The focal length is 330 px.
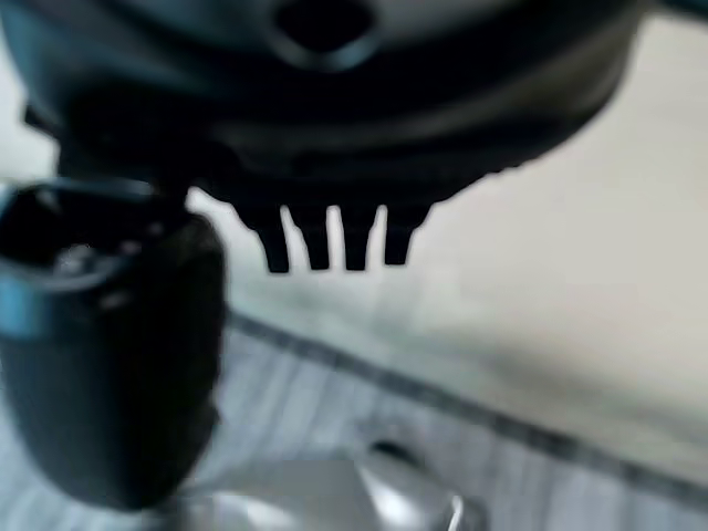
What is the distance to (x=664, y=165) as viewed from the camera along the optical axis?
0.799 feet

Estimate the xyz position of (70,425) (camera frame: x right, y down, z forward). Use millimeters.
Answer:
(-76, 40, 89)

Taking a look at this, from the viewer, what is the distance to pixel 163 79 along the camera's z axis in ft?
0.15

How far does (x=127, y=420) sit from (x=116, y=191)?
0.07m

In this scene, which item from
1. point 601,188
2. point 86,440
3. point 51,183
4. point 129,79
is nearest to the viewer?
point 129,79

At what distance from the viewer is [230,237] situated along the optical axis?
14.45 inches

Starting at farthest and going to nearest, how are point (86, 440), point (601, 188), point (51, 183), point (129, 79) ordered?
point (601, 188) > point (86, 440) > point (51, 183) > point (129, 79)

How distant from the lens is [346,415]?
69.5cm

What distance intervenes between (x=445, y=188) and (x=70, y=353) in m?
0.10

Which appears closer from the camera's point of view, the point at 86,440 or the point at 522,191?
the point at 86,440

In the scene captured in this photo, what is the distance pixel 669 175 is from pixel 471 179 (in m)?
0.27

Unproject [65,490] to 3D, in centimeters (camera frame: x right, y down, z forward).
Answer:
(-8.9, 6.6, 10.1)

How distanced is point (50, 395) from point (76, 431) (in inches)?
0.56

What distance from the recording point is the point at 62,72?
0.05 metres

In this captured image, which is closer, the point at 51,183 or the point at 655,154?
the point at 51,183

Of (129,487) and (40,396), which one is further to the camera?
(129,487)

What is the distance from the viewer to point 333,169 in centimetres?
6.4

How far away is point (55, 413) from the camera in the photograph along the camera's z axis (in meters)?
0.09

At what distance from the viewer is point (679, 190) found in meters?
0.24

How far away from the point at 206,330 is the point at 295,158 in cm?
6.9

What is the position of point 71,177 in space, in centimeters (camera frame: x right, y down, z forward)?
(-6.1, -2.2, 7.2)

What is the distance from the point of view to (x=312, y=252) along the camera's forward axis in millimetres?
119

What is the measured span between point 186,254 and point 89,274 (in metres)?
0.02
